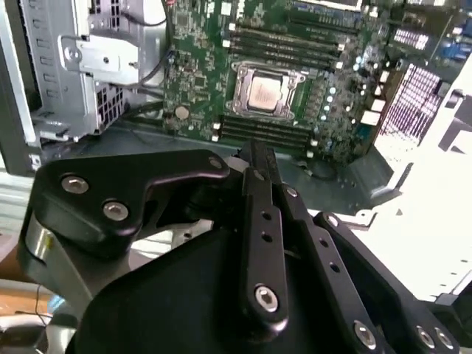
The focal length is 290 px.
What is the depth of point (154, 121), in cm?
46.9
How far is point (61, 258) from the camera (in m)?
0.072
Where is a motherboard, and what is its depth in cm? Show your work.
Position in the image: (293, 75)
Opposite edges: (168, 62), (398, 86)
Size in the image = √((398 - 168)² + (86 - 62)²) = 231 px
Physical size ≈ 30.8 cm
Distance from the camera = focal length × physical size / size in the image = 290 × 30.8 / 231 = 38.7 cm
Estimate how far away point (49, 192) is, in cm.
7.0
